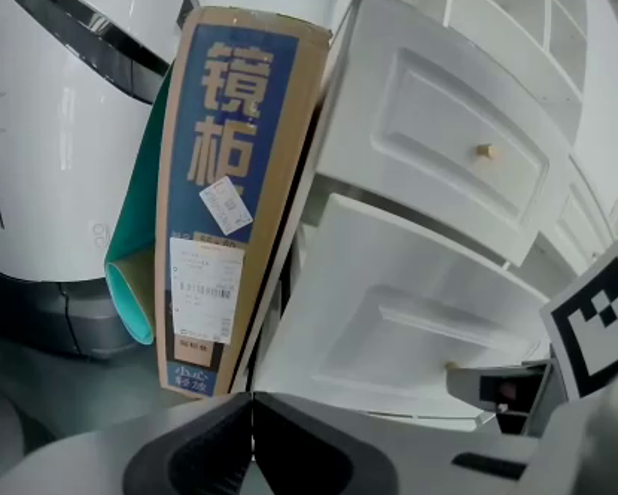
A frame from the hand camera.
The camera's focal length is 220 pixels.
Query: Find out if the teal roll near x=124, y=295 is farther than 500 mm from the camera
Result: no
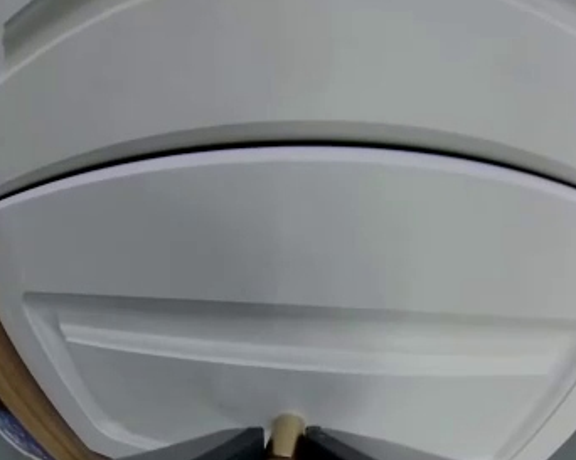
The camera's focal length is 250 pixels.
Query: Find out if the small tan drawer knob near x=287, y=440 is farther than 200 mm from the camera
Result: no
